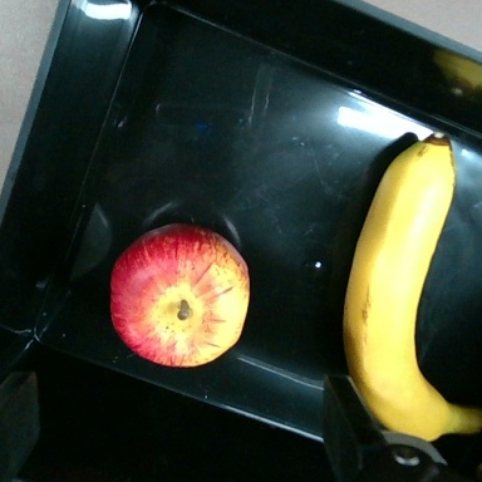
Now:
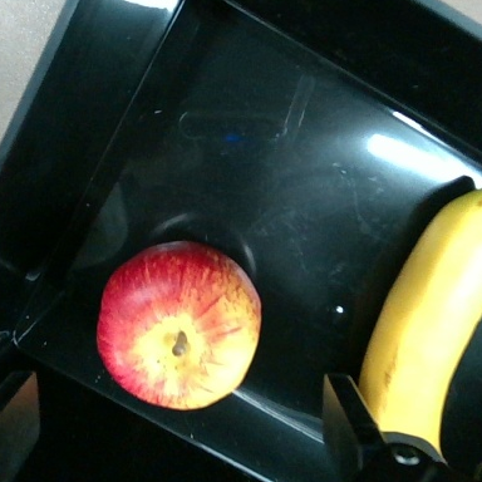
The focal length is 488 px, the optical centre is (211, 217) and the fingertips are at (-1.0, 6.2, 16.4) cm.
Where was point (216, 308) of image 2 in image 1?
[209, 274]
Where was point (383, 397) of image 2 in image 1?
[363, 331]
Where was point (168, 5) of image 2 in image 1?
[129, 20]
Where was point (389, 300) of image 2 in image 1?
[358, 249]
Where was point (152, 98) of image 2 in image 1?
[127, 103]
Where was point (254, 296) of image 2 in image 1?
[240, 261]
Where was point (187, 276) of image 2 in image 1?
[181, 251]
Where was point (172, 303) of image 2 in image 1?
[171, 275]
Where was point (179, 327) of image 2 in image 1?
[181, 295]
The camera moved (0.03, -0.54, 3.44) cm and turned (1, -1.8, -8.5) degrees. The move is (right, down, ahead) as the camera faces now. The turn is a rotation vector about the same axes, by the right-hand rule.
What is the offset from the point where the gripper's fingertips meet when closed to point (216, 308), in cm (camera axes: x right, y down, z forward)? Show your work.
Match in image 1: (209, 274)
Lens distortion: small
Without the rotation = (209, 274) rotated by (-1, 1.8, 8.5) degrees = (215, 283)
Shift in y = 283 - 308 = -25 px
Pixels from centre = 283 - 217 = 66 px
Depth = (focal length · move down - pixels from centre · move ahead) / shift = (488 · (-0.54) - 66 · 3.44) / (-25) = (-263.52 - 227.04) / (-25) = -490.56 / (-25) = 19.6 cm
Right of the camera = (x - centre x) · depth / focal length = (216 - 211) · 19.6 / 488 = 0.2 cm
Down from the camera = (y - centre y) · depth / focal length = (308 - 217) · 19.6 / 488 = 3.7 cm
Offset = (right, down, depth) - fingertips = (0.2, 3.7, 19.6) - (-1.0, 6.2, 16.4) = (1.2, -2.5, 3.2) cm
If I closed now, would that point be between the fingertips? no
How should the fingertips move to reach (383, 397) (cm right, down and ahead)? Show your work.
Match in image 1: (363, 331)
Lens distortion: small
Without the rotation = (363, 331) rotated by (-1, 1.8, 8.5) degrees = (361, 364)
Shift in y = 364 - 397 = -33 px
Pixels from centre = 364 - 217 = 147 px
Depth = (focal length · move down - pixels from centre · move ahead) / shift = (488 · (-0.54) - 147 · 3.44) / (-33) = (-263.52 - 505.68) / (-33) = -769.2 / (-33) = 23.3 cm
Right of the camera = (x - centre x) · depth / focal length = (383 - 211) · 23.3 / 488 = 8.2 cm
Down from the camera = (y - centre y) · depth / focal length = (397 - 217) · 23.3 / 488 = 8.6 cm
Offset = (right, down, depth) - fingertips = (8.2, 8.6, 23.3) - (-1.0, 6.2, 16.4) = (9.2, 2.4, 6.9) cm
If I closed now, would that point be between the fingertips? no
